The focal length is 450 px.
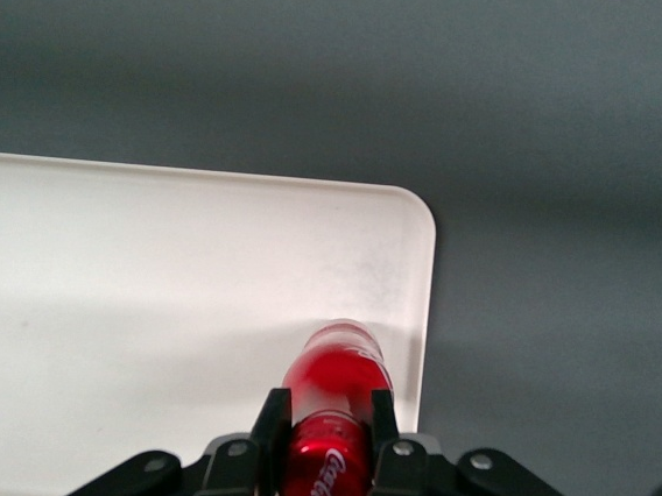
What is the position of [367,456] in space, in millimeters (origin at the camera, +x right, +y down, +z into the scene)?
(10, 59, 124)

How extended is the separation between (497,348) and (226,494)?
11.16 inches

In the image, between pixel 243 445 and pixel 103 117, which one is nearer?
pixel 243 445

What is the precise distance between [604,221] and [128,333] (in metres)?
0.370

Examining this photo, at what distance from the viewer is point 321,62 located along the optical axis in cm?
34.3

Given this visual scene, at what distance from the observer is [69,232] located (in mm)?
353

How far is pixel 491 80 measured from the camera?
334mm

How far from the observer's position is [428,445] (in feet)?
0.359

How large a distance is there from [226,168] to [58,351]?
0.628ft

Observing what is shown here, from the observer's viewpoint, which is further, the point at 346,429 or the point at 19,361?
the point at 19,361

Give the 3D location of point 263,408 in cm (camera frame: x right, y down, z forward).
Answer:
(-2.0, 4.9, 13.7)

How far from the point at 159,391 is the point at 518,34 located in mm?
384

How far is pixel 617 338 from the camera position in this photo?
1.065 ft

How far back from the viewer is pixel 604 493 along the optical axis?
0.323 meters

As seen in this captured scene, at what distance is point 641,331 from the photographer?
12.74 inches

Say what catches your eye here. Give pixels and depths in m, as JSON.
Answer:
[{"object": "pale cream tray", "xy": [150, 284], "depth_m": 0.347}, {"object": "coke bottle", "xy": [330, 417], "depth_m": 0.134}]

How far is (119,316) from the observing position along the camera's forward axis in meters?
0.348

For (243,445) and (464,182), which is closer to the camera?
(243,445)
